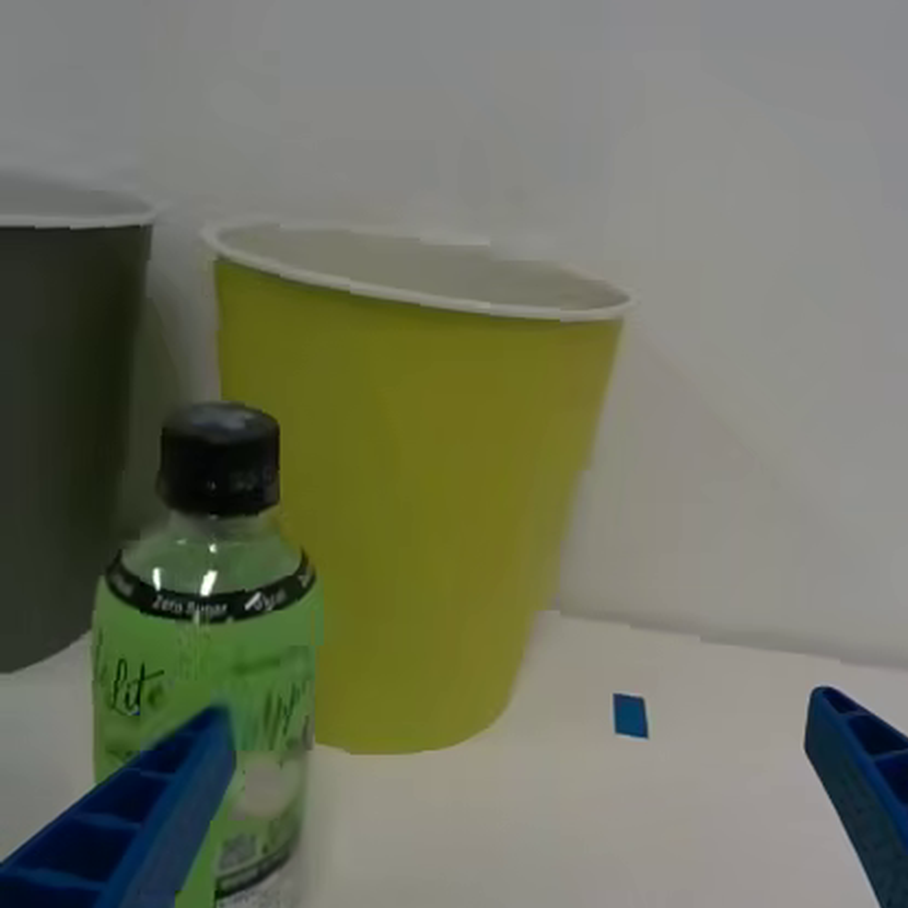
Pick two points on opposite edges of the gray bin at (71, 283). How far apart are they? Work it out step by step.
Real size: about 24.6 cm
Opposite edges: (77, 187), (77, 635)
Apparent size = 635 - 187 = 448 px
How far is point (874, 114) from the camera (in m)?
0.464
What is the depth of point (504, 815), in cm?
40.0
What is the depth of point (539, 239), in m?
0.491
